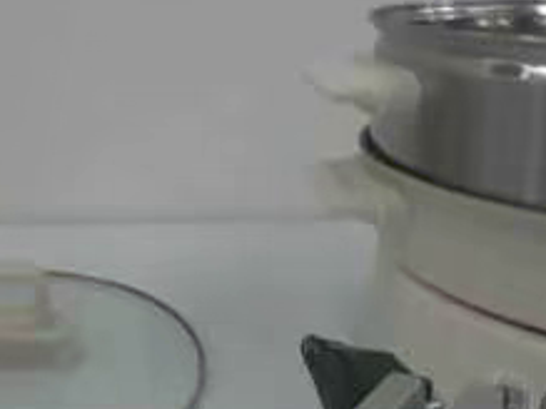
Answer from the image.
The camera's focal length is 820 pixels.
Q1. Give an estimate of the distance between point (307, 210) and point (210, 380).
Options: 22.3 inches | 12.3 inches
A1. 12.3 inches

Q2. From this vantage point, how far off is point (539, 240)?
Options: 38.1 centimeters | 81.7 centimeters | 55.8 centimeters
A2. 38.1 centimeters

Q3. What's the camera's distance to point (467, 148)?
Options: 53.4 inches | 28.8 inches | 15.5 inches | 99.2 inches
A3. 15.5 inches

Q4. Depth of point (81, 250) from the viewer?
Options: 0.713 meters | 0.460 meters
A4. 0.713 meters

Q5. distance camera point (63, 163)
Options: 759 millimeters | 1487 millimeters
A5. 759 millimeters

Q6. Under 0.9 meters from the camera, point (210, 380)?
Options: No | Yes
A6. Yes

